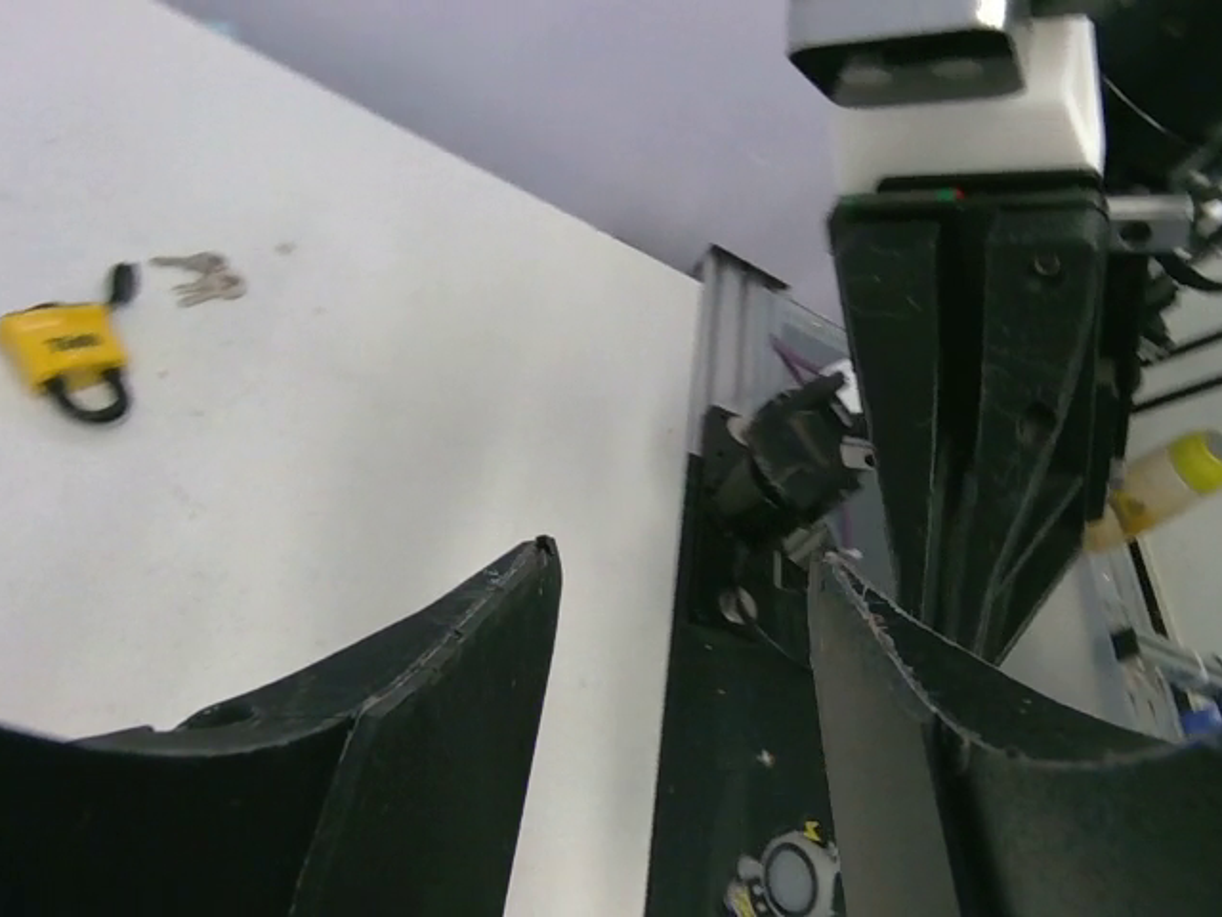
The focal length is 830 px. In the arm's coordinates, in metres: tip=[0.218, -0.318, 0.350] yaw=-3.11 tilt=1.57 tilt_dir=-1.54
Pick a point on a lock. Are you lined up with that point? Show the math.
Lock: at (56, 339)
Where the gripper would land if lowered vertically: (306, 897)
Gap right in the picture ≈ -0.199 m
Gap up in the picture ≈ 0.230 m
Picture right, in the arm's axes = (cos(yaw), sin(yaw)) = (cos(-3.11), sin(-3.11)) = (-1.000, -0.032)
Picture up, in the arm's axes = (-sin(yaw), cos(yaw)) = (0.032, -1.000)
Move = gap right · picture right + gap up · picture up = -0.199 · (-1.000, -0.032) + 0.230 · (0.032, -1.000) = (0.206, -0.224) m
Goal = tip + move = (0.218, -0.318) + (0.206, -0.224) = (0.424, -0.542) m
Length of the move = √(0.206² + (-0.224)²) = 0.304 m
Lined up (within 0.02 m)? 0.304 ≥ 0.02, so no
